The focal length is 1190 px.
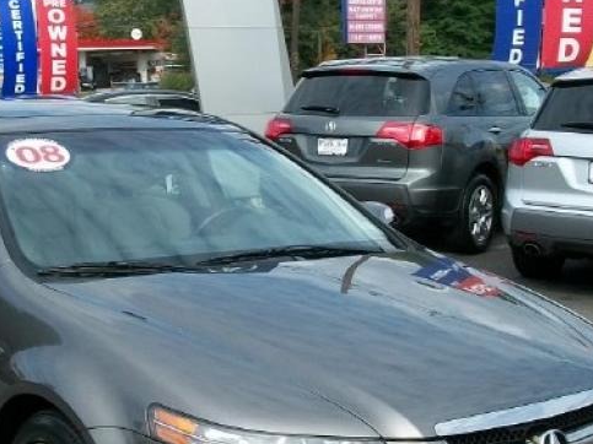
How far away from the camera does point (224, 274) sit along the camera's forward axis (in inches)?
147

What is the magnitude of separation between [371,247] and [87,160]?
1072mm

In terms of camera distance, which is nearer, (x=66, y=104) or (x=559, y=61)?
(x=66, y=104)

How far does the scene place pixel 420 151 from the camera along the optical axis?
33.6 ft

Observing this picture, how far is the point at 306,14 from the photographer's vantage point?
65.1 m

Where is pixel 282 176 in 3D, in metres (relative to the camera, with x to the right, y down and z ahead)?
(-0.05, -0.18, 4.66)

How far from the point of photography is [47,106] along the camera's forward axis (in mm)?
4731

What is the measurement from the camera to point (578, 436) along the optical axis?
3.12 metres

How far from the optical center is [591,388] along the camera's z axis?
10.6 ft

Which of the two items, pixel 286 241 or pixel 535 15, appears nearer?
pixel 286 241

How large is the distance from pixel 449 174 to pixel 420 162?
33 cm

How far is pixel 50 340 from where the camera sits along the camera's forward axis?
3.29 metres

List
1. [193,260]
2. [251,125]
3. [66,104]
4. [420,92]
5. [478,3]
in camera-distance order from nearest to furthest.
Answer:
[193,260]
[66,104]
[420,92]
[251,125]
[478,3]

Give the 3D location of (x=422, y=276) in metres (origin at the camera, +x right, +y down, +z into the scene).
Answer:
(0.42, 0.18, 3.99)

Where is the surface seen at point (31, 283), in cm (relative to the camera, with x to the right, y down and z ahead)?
(-80, 19, 353)

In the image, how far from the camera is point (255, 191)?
4.43 meters

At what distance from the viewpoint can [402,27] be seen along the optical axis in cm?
6324

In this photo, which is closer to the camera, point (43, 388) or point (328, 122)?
point (43, 388)

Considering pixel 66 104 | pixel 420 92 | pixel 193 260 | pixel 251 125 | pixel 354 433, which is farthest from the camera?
pixel 251 125

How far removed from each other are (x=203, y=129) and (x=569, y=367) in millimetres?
1927

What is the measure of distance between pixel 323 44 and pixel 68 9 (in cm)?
3264

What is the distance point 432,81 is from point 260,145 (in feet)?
19.6

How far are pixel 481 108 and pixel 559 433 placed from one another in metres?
8.33
